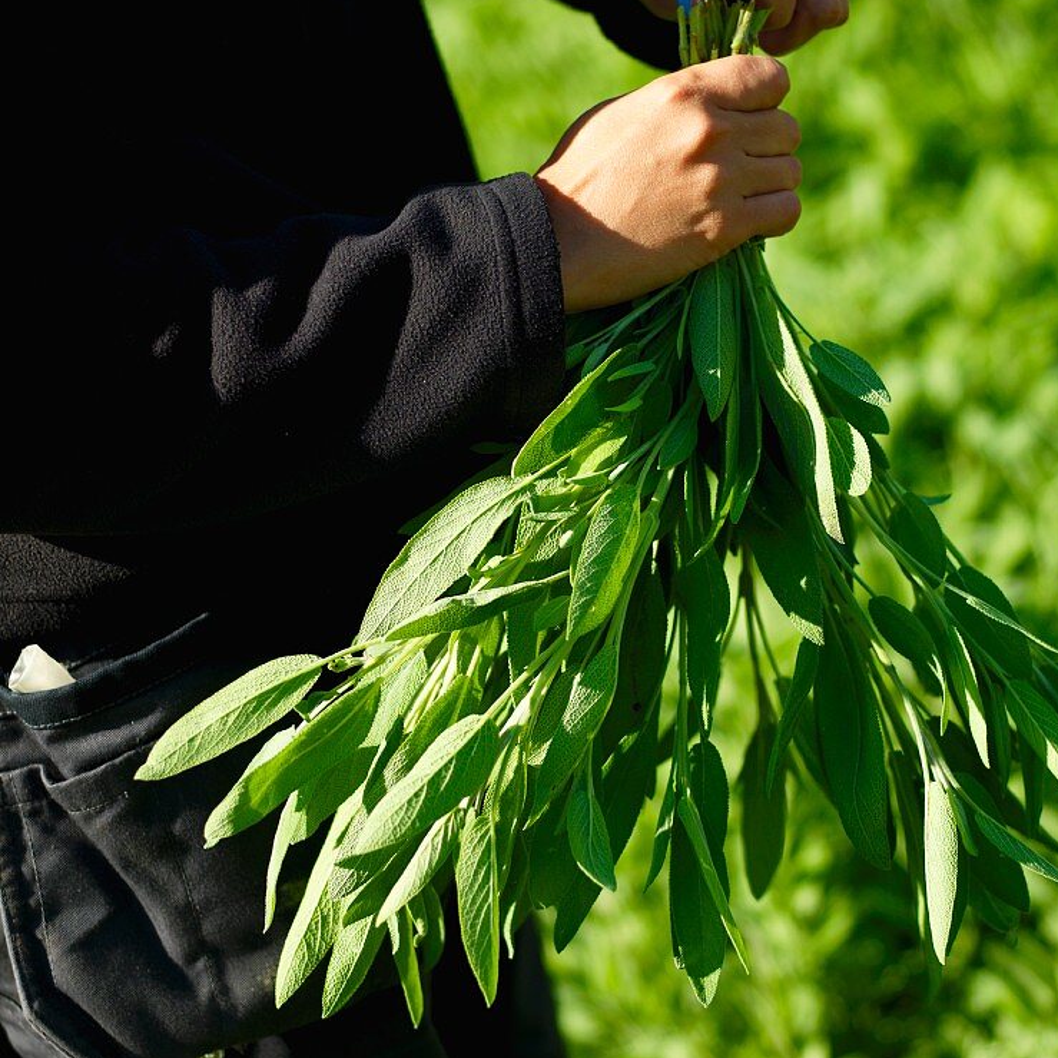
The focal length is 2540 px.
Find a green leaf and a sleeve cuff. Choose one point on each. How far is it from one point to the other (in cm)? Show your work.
Green leaf: pixel (792, 405), depth ≈ 102.6 cm
Sleeve cuff: pixel (530, 299), depth ≈ 95.9 cm
Gap across the image ≈ 11.1 cm
Depth gap = 102.6 - 95.9 = 6.7 cm
Distance = √(gap across the image² + depth gap²) = √(11.1² + 6.7²) = 13.0 cm
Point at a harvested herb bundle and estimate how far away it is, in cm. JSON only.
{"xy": [634, 646], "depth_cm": 103.4}
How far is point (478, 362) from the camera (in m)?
0.96
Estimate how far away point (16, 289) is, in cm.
92.7
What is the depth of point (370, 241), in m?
0.96
